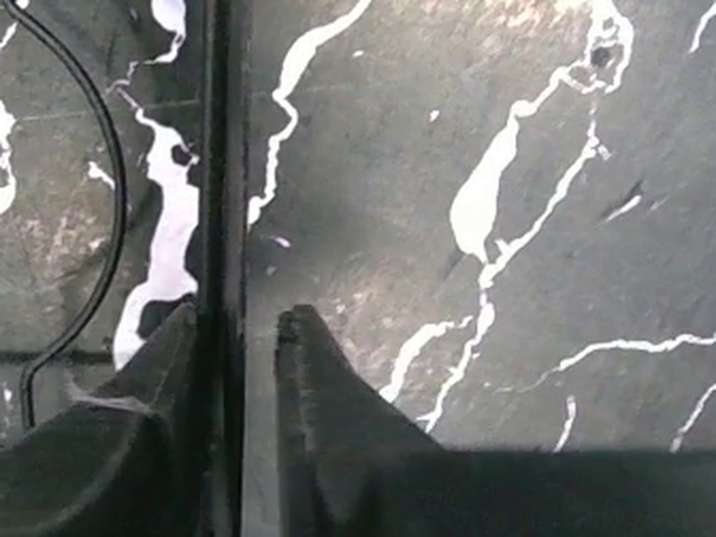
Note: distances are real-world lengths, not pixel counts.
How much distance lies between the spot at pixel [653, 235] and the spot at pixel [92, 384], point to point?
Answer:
0.117 m
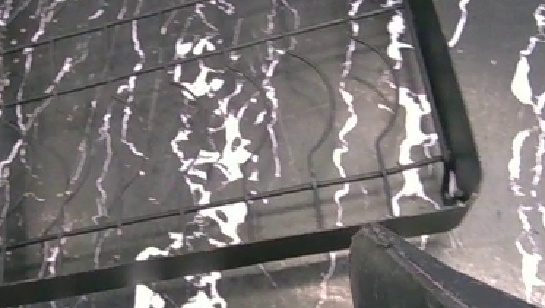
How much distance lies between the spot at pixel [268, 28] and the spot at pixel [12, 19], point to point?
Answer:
0.180 m
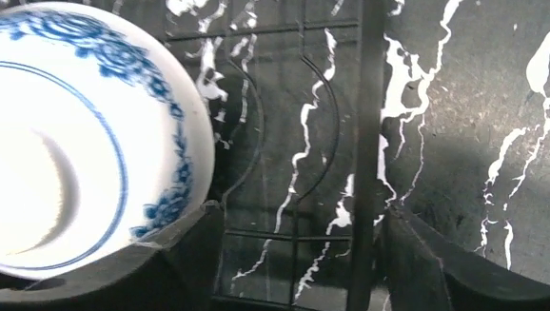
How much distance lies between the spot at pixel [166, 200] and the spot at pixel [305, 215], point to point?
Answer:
0.075 m
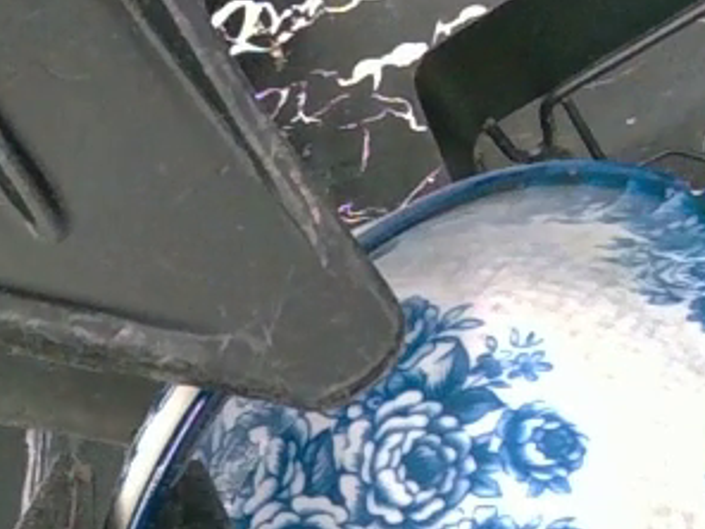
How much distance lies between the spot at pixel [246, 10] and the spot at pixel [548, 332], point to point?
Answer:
0.297 m
